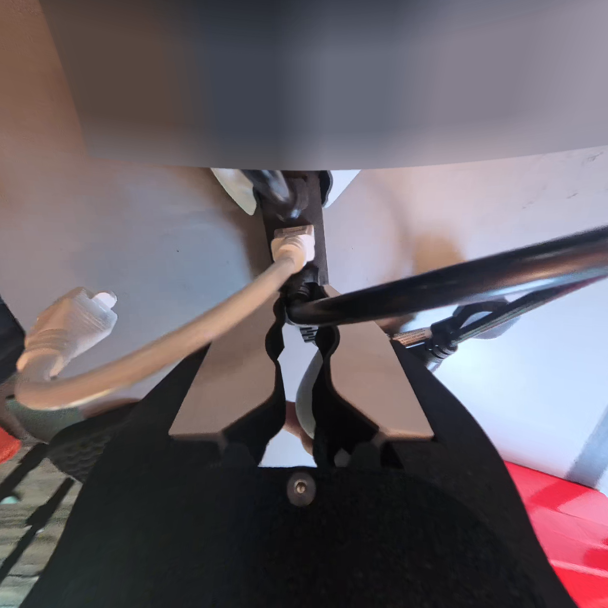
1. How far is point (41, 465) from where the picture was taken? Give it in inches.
59.3
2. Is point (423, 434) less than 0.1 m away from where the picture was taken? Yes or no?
yes
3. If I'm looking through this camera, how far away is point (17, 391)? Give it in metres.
0.076
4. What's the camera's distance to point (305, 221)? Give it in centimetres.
15.9
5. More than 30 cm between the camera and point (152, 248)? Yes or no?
no
